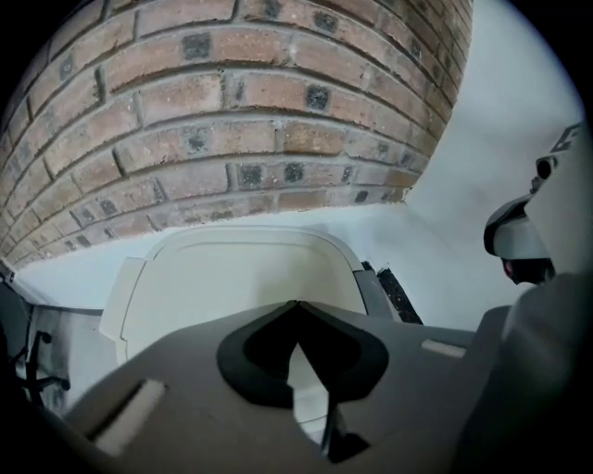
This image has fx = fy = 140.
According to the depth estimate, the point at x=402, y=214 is 42 centimetres from the camera.
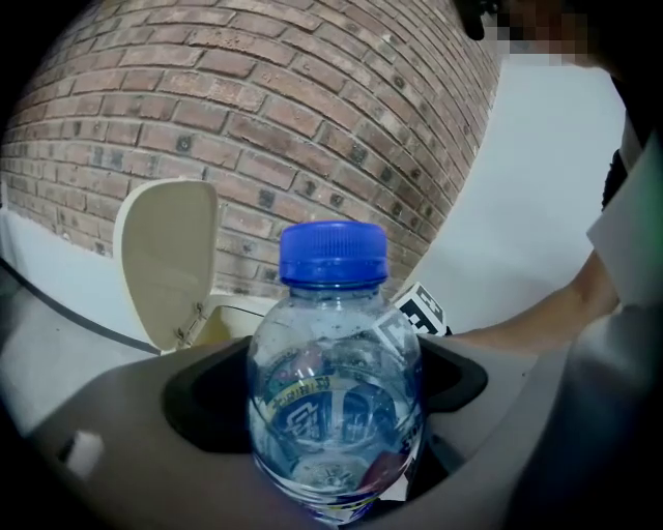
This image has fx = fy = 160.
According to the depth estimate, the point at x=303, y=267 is 8 centimetres from the camera.
